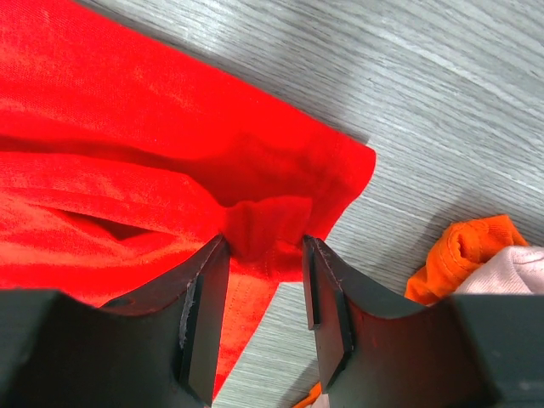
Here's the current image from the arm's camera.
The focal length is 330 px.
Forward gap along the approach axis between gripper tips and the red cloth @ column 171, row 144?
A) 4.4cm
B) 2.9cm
B) 2.9cm
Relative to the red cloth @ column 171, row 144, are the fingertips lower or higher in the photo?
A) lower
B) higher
A) lower
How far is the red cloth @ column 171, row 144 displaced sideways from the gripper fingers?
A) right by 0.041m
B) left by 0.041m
B) left by 0.041m
